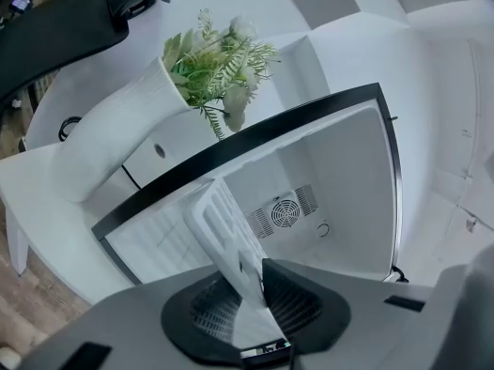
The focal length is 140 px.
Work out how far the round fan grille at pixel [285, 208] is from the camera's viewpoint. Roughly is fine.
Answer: 37 centimeters.
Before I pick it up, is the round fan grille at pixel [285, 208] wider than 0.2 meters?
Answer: Nope.
